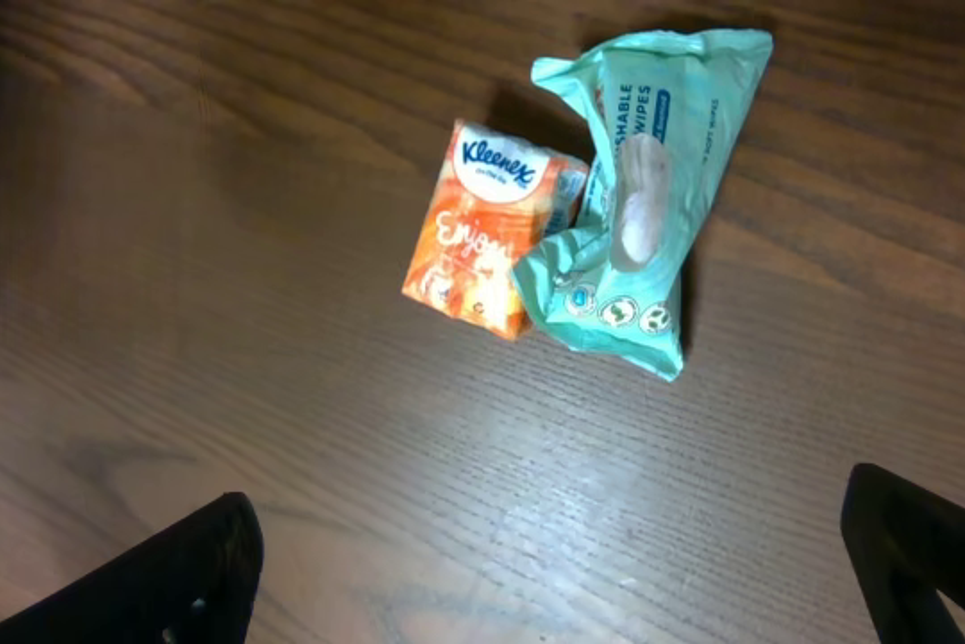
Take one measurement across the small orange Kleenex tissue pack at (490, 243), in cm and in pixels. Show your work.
Actual size ≈ 7.2 cm
Opposite edges: (464, 321), (524, 142)
Size in the image = √((524 - 464)² + (321 - 142)²) = 189 px
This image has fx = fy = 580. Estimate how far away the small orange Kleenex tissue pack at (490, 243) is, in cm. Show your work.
Distance from the camera = focal length · actual size / size in the image = 580 · 7.2 / 189 = 22.1 cm
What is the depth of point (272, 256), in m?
0.29
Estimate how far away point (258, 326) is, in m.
0.30
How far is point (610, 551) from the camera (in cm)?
25.8
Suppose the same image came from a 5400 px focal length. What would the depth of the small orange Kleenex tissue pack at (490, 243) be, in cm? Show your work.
Distance from the camera = focal length · actual size / size in the image = 5400 · 7.2 / 189 = 205.7 cm
